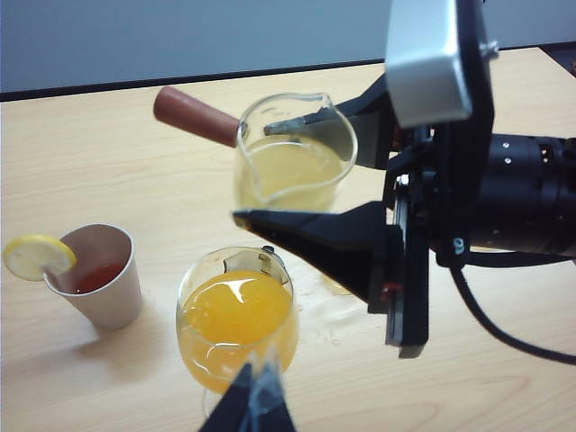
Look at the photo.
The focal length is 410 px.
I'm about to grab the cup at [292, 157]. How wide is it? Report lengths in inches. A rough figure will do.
Something like 2 in.

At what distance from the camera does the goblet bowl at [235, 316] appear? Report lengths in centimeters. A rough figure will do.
24 cm, roughly.

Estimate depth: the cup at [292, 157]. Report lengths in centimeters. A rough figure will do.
Roughly 21 cm.

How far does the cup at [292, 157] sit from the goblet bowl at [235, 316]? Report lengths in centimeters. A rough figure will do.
Looks like 10 cm.

